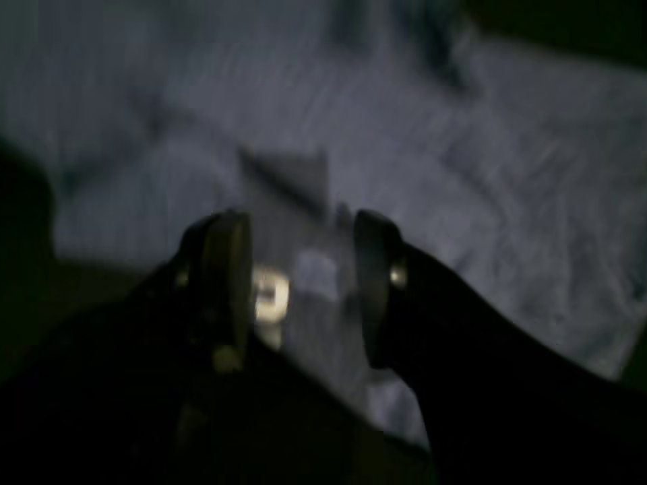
<question>So which is further, pixel (544, 208) or pixel (236, 191)?</question>
<answer>pixel (544, 208)</answer>
<question>So which is further, pixel (203, 22) or pixel (450, 89)?</question>
<answer>pixel (450, 89)</answer>
<question>So which is further, pixel (542, 239) or pixel (100, 48)?</question>
<answer>pixel (542, 239)</answer>
<question>how far pixel (330, 184) from pixel (542, 239)
In inches, please. Number only.</question>
<answer>5.5</answer>
